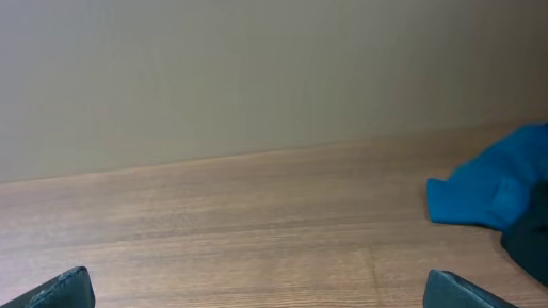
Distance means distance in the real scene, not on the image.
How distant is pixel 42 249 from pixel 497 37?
0.731 metres

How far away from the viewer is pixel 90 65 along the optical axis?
1.878ft

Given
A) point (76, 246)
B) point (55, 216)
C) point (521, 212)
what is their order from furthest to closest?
1. point (55, 216)
2. point (76, 246)
3. point (521, 212)

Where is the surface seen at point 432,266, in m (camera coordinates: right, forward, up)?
(0.153, 0.336, -0.110)

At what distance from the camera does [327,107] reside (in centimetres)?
59.9

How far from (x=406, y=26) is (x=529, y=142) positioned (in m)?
0.238

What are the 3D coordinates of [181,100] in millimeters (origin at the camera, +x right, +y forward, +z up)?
(-160, 598, 92)

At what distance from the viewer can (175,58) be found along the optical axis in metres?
0.565

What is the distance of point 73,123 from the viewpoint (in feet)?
2.036

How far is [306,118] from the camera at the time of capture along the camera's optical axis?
60.9cm

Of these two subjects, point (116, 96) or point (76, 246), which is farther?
point (116, 96)

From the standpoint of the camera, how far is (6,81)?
1.927ft

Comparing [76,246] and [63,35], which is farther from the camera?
[63,35]

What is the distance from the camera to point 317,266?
1.170 ft

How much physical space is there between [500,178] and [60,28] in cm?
67.1

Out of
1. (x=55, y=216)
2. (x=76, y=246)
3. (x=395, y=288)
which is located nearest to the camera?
(x=395, y=288)

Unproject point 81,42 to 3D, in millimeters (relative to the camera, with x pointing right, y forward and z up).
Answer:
(-314, 555, 182)

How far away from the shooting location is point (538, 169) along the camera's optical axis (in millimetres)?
416

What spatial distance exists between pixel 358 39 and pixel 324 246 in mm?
335

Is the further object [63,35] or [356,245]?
[63,35]

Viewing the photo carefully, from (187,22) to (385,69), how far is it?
12.84 inches

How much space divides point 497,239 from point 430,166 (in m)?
0.166

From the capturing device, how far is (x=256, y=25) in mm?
540
